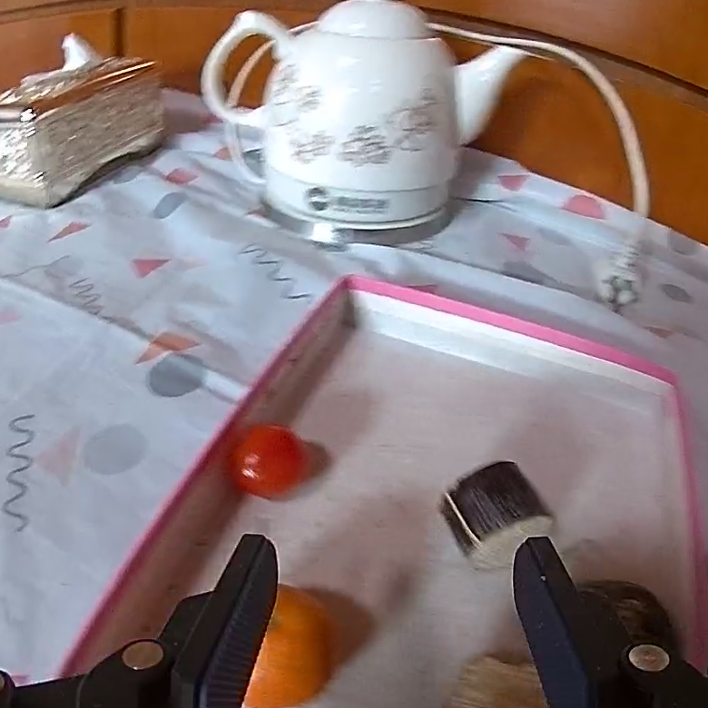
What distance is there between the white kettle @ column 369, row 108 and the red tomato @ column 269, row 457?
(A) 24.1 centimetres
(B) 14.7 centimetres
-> A
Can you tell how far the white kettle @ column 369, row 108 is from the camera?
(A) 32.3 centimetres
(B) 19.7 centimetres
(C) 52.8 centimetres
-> A
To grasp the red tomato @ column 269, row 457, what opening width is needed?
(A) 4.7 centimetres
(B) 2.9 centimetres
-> B
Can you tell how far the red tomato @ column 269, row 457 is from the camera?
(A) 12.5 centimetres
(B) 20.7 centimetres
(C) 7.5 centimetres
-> B
